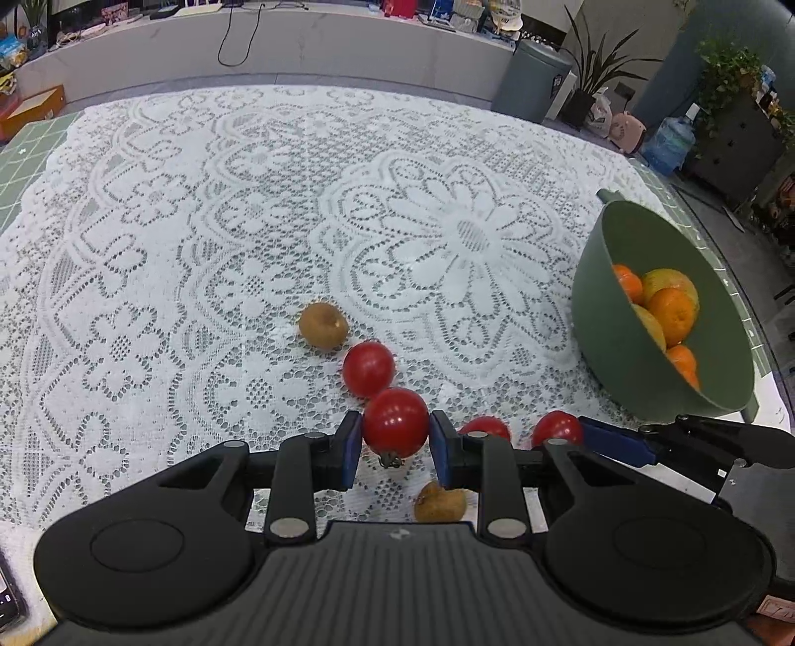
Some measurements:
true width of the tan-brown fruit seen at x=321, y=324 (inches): 1
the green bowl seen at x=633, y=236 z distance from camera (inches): 11
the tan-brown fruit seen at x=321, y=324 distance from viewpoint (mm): 204
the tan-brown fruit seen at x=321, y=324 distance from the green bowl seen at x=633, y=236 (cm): 29
